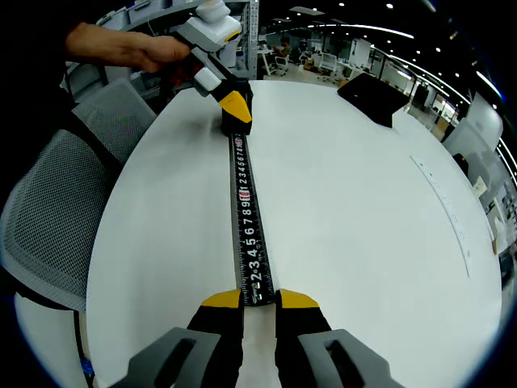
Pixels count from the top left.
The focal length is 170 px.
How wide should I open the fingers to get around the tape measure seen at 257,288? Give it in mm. 25 millimeters.
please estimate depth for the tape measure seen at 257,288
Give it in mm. 115 millimeters.
